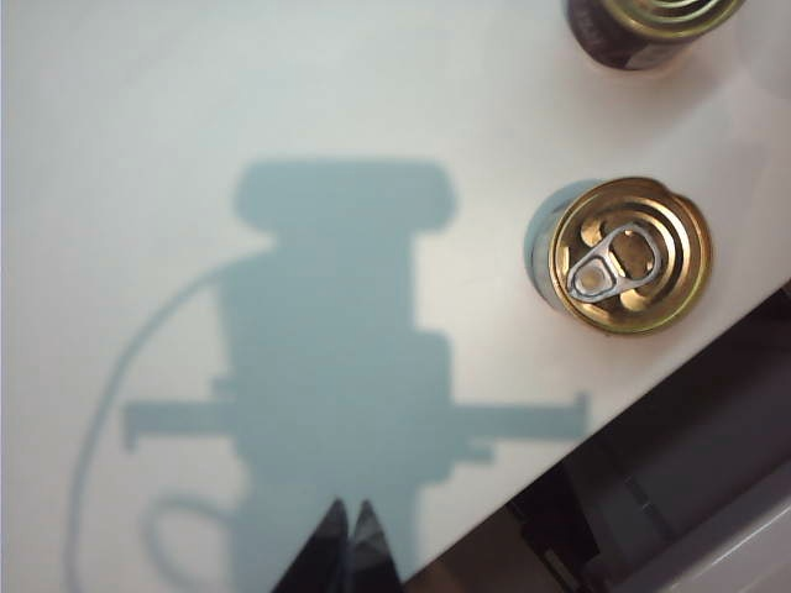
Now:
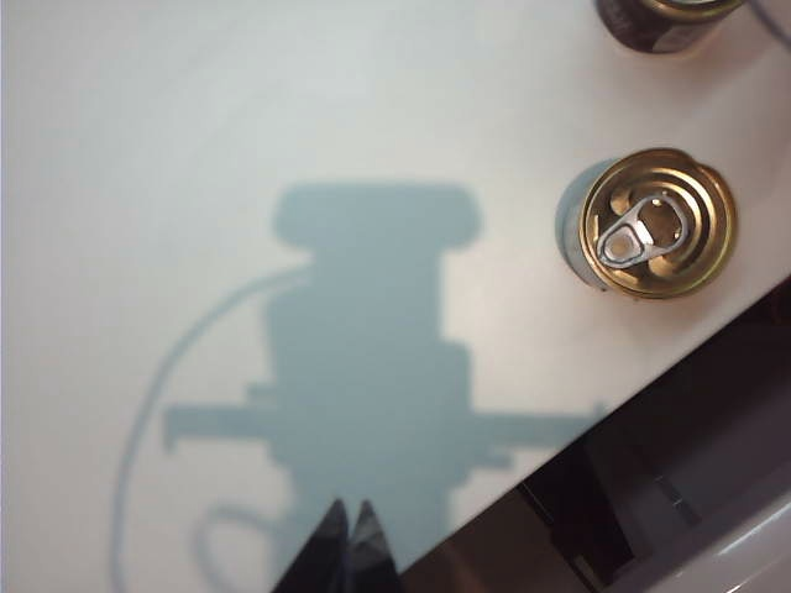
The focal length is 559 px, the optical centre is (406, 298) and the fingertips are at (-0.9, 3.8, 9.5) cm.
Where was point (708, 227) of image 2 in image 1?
[682, 260]
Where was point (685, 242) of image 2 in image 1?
[658, 275]
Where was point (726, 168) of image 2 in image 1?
[699, 198]
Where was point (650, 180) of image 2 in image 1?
[622, 210]
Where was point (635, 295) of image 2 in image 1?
[606, 331]
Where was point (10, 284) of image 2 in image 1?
out of view
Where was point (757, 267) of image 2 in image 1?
[728, 297]
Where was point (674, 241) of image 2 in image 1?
[646, 273]
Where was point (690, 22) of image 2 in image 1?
[665, 42]
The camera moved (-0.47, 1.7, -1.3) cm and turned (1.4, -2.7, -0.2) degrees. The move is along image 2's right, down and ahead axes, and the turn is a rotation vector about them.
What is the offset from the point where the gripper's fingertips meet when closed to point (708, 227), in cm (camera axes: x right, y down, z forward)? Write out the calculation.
In image 1: (682, 260)
Lens distortion: small
With the camera's turn undone = (682, 260) rotated by (-1.4, 2.7, 0.2) degrees = (715, 274)
Disparity in y = 274 - 227 = 47 px
Pixels from centre = 274 - 298 = -24 px
Depth = (focal length * move down - pixels from centre * move ahead) / disparity = (559 * 1.7 - (-24) * (-1.3)) / 47 = (950.3 - 31.2) / 47 = 919.1 / 47 = 19.6 cm
Right of the camera = (x - centre x) * depth / focal length = (708 - 406) * 19.6 / 559 = 10.6 cm
Down from the camera = (y - centre y) * depth / focal length = (227 - 298) * 19.6 / 559 = -2.5 cm
From the fingertips = (right, down, depth) - fingertips = (10.6, -2.5, 19.6) - (-0.9, 3.8, 9.5) = (11.5, -6.3, 10.1) cm
If I closed now, would that point be between the fingertips? no
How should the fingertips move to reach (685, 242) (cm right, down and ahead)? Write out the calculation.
In image 1: (658, 275)
Lens distortion: small
With the camera's turn undone = (658, 275) rotated by (-1.4, 2.7, 0.2) degrees = (690, 289)
Disparity in y = 289 - 242 = 47 px
Pixels from centre = 289 - 298 = -9 px
Depth = (focal length * move down - pixels from centre * move ahead) / disparity = (559 * 1.7 - (-9) * (-1.3)) / 47 = (950.3 - 11.7) / 47 = 938.6 / 47 = 20.0 cm
Right of the camera = (x - centre x) * depth / focal length = (685 - 406) * 20.0 / 559 = 10.0 cm
Down from the camera = (y - centre y) * depth / focal length = (242 - 298) * 20.0 / 559 = -2.0 cm
From the fingertips = (right, down, depth) - fingertips = (10.0, -2.0, 20.0) - (-0.9, 3.8, 9.5) = (10.9, -5.8, 10.5) cm
If I closed now, would that point be between the fingertips? no
